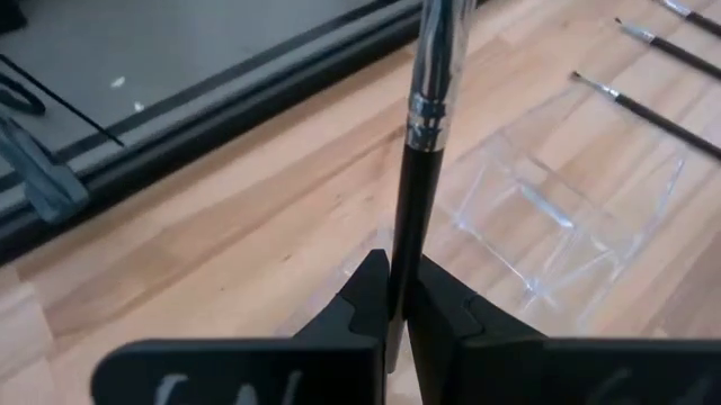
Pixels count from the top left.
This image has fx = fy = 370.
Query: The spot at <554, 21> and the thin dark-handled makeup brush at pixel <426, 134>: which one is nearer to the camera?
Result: the thin dark-handled makeup brush at pixel <426, 134>
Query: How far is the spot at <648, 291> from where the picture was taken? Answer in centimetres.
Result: approximately 20.4 cm
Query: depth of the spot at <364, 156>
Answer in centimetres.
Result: approximately 24.4 cm
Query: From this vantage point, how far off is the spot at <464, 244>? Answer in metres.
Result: approximately 0.215 m
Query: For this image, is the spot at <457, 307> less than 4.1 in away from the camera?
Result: yes
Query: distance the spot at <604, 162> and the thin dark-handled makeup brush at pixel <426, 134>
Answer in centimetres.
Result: approximately 24.0 cm
